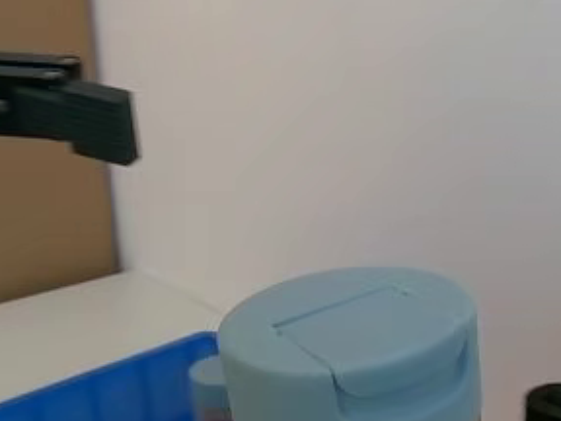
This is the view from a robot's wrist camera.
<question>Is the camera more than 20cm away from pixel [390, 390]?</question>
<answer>no</answer>
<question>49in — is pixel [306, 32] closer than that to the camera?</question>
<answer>yes</answer>
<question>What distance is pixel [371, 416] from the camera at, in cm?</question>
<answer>Estimated at 11.6cm.</answer>
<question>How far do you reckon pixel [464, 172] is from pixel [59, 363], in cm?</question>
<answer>Best guess: 43.1cm.</answer>
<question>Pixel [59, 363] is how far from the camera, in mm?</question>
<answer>749mm from the camera.</answer>
